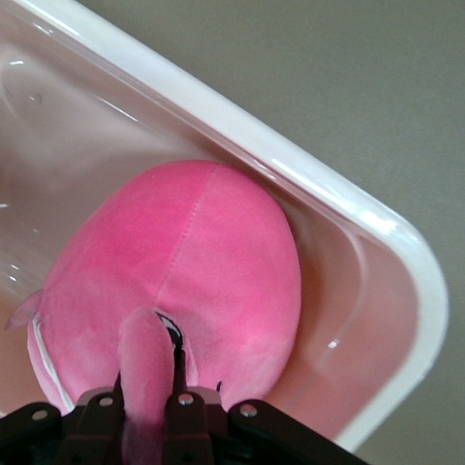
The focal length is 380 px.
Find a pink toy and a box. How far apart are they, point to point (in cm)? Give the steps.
Pink toy: pixel (191, 242), depth: about 18.6 cm
Box: pixel (15, 110), depth: about 28.7 cm
Gap across the image: about 16.5 cm
Depth gap = 28.7 - 18.6 = 10.1 cm
Distance = sqrt(gap across the image^2 + depth gap^2) = sqrt(16.5^2 + 10.1^2) = 19.3 cm
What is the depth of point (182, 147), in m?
0.286
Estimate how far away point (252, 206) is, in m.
0.204
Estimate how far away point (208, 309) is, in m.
0.173
